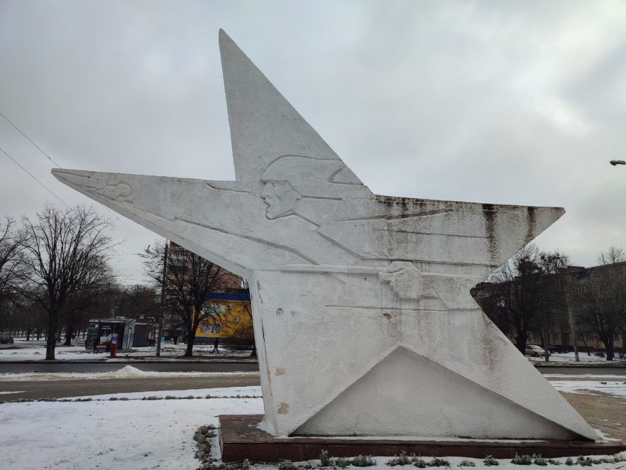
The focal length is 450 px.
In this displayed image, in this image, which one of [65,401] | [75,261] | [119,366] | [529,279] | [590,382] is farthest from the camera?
[529,279]

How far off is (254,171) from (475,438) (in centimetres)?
451

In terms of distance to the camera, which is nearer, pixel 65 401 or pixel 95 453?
pixel 95 453

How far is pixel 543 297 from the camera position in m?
30.5

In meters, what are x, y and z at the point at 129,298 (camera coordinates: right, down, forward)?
(-21.17, 7.29, 51.44)

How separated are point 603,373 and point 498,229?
19638 mm

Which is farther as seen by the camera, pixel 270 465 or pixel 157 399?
pixel 157 399

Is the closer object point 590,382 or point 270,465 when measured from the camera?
point 270,465

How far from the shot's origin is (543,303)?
30.9 meters

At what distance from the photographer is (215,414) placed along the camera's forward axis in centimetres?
809

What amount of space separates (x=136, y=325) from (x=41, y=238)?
1316 cm

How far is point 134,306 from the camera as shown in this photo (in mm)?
48031

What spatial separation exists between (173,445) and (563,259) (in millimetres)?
37707

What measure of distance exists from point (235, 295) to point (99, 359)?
9.80 m

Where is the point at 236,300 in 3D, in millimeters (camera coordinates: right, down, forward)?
(-5407, 4669, 31703)

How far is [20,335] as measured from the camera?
78.8 m

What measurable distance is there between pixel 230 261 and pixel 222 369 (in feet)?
47.8

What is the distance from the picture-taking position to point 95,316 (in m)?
46.9

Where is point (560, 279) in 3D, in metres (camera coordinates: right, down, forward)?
(19.00, 3.40, 34.28)

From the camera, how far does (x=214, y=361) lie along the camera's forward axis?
23266 millimetres

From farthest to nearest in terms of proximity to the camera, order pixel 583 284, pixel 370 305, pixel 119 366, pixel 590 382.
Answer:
pixel 583 284 → pixel 119 366 → pixel 590 382 → pixel 370 305

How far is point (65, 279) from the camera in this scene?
22891mm

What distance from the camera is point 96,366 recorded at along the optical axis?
757 inches
